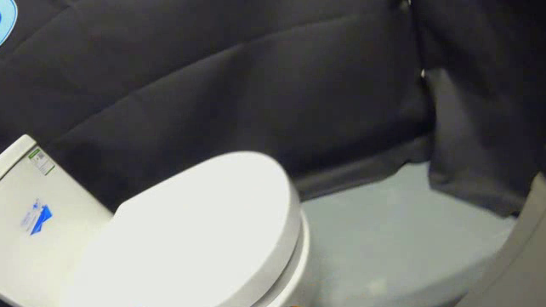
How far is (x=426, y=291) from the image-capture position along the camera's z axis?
1.516 ft

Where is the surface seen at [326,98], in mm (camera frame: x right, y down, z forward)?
(149, -175, 746)

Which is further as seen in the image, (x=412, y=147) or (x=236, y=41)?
(x=412, y=147)

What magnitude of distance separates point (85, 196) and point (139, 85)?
1.187 feet

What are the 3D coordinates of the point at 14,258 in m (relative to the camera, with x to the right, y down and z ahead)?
(-0.458, 0.199, 0.301)

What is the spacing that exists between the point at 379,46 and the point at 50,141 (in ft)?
3.455

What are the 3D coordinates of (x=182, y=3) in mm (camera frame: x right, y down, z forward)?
(-193, -436, 571)

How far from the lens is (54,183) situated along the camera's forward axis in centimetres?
46.9

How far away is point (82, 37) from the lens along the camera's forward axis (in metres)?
0.567

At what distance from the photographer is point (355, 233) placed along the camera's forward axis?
65.7cm

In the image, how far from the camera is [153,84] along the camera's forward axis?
67.3 cm

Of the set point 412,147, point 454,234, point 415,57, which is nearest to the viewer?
point 454,234

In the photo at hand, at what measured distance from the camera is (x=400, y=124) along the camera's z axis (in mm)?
804

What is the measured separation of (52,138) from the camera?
27.57 inches

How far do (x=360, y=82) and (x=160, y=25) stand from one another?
0.543 meters

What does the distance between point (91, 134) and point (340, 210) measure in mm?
772

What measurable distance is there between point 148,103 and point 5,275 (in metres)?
0.598

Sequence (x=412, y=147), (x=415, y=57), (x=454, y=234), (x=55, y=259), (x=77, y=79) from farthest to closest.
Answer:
(x=412, y=147) > (x=415, y=57) > (x=77, y=79) > (x=454, y=234) > (x=55, y=259)

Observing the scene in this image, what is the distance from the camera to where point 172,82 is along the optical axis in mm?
677

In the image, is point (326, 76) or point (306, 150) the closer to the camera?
point (326, 76)

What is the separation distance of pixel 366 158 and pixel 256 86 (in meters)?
0.411

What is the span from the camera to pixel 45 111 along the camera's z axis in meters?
0.653

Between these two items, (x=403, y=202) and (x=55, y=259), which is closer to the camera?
(x=55, y=259)
